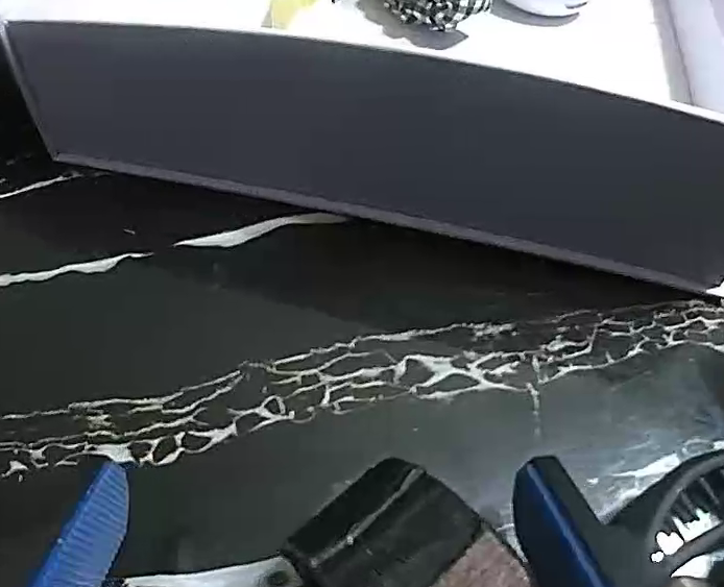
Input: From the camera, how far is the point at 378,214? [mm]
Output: approx. 184 millimetres
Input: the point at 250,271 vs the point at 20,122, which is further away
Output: the point at 20,122
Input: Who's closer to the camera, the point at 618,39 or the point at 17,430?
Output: the point at 17,430
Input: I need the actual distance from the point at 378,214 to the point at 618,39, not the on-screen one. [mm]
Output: approx. 150 millimetres
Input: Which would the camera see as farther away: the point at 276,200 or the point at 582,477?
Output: the point at 276,200
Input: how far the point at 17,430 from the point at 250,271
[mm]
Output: approx. 77 millimetres
